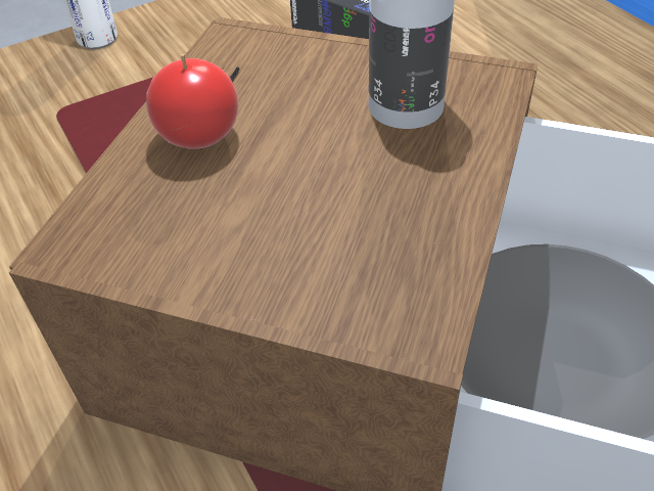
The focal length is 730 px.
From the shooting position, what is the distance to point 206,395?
480 mm

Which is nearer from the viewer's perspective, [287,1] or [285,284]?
[285,284]

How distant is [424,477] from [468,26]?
65.9 centimetres

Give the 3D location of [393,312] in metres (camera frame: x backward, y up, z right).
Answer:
(-0.417, -0.038, 0.038)

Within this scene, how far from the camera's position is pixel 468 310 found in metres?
0.417

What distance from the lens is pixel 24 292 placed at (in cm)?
45.9

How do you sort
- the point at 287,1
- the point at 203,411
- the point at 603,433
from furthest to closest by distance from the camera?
the point at 287,1 > the point at 203,411 > the point at 603,433

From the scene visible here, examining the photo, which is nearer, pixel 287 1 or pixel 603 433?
pixel 603 433

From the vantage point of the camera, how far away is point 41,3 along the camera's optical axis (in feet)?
8.148

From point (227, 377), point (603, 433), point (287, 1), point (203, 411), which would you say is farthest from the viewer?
point (287, 1)

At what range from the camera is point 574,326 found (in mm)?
591

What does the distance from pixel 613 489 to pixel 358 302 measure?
18.9 centimetres

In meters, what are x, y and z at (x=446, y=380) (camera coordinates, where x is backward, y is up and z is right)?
(-0.385, -0.071, 0.063)

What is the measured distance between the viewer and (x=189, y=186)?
0.497 m

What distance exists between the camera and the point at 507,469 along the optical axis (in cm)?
45.5

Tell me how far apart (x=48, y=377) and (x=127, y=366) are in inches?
5.79

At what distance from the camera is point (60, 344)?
19.52 inches

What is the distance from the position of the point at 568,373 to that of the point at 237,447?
257mm

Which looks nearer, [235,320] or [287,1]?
[235,320]

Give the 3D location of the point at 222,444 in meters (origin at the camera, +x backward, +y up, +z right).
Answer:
(-0.528, -0.144, -0.076)

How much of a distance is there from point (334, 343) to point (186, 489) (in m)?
0.204

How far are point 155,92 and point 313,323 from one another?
197mm

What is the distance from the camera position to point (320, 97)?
56.2 centimetres
